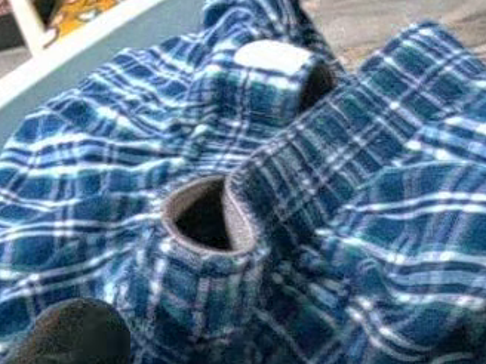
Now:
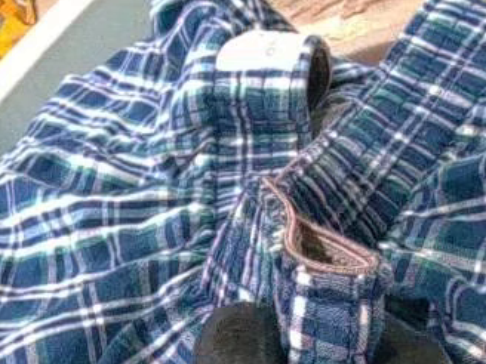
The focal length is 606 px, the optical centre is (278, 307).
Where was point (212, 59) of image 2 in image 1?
[232, 53]
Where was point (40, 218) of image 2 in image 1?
[56, 147]
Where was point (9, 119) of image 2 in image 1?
[66, 80]
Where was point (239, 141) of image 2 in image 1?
[236, 123]
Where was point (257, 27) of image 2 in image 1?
[283, 39]
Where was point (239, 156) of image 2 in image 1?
[232, 134]
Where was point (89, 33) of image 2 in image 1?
[155, 25]
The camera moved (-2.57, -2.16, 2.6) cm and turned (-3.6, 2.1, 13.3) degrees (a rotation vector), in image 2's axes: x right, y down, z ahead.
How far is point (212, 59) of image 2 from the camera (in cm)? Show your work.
In image 1: (232, 53)
Lens distortion: small
Corrected for the turn = (232, 53) rotated by (3.6, -2.1, -13.3) degrees = (144, 27)
Parallax in x = 144 - 212 = -68 px
Pixels from centre = 144 - 278 = -134 px
Depth = (focal length * move right - pixels from centre * move ahead) / parallax = (606 * (-2.57) - (-134) * 2.6) / (-68) = (-1557.42 - (-348.4)) / (-68) = -1209.02 / (-68) = 17.8 cm
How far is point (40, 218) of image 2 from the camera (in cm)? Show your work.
In image 1: (56, 147)
Lens distortion: small
Corrected for the turn = (56, 147) rotated by (3.6, -2.1, -13.3) degrees = (-10, 163)
Parallax in y = 163 - 218 = -55 px
Pixels from centre = 163 - 307 = -144 px
Depth = (focal length * move down - pixels from centre * move ahead) / parallax = (606 * (-2.16) - (-144) * 2.6) / (-55) = (-1308.96 - (-374.4)) / (-55) = -934.56 / (-55) = 17.0 cm
